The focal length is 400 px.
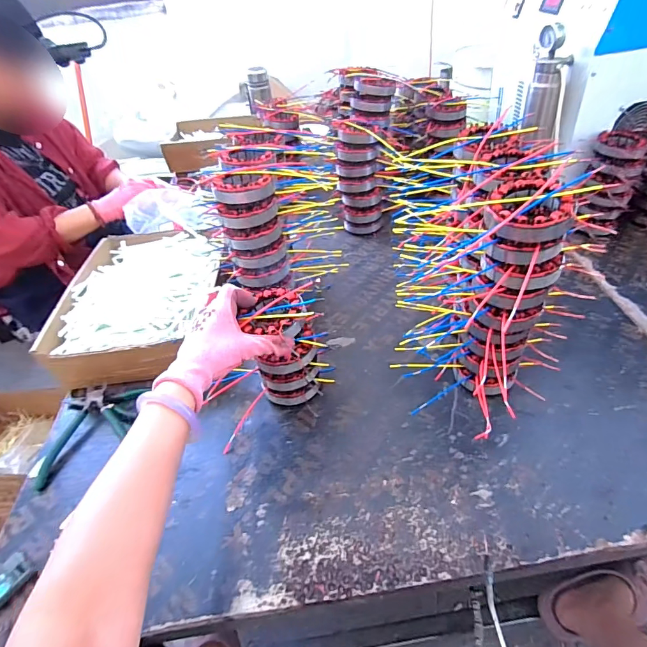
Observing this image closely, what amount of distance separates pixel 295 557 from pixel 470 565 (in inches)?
7.33

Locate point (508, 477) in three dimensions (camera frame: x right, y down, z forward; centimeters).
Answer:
(22.7, 18.6, 47.9)

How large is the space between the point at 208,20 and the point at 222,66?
20.7 cm

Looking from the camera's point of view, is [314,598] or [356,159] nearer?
[314,598]

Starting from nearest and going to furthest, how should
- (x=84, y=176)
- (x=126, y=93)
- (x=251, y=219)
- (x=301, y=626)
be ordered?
1. (x=251, y=219)
2. (x=301, y=626)
3. (x=84, y=176)
4. (x=126, y=93)

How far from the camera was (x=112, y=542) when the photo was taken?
303 millimetres

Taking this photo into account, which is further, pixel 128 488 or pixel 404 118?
pixel 404 118

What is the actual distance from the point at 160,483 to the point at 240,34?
1880mm

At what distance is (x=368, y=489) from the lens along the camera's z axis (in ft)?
1.622

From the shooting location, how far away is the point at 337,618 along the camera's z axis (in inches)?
35.49

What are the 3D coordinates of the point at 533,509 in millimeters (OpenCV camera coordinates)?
(241, 211, 449)

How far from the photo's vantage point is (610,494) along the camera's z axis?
44.6 cm

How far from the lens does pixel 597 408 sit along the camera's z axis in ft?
1.709

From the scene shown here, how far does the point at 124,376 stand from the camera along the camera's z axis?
64.7 cm

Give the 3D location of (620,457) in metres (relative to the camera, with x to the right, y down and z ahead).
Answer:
(0.372, 0.166, 0.480)

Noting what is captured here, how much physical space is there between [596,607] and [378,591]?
45.5cm

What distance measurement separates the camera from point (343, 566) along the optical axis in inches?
17.20

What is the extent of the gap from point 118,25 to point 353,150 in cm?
140.9

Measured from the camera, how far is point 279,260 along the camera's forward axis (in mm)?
635

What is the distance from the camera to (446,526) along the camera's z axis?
449mm

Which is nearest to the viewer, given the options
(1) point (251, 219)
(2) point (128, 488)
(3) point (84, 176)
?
(2) point (128, 488)

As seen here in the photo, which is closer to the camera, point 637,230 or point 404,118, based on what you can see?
point 637,230

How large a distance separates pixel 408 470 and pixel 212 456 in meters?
0.259
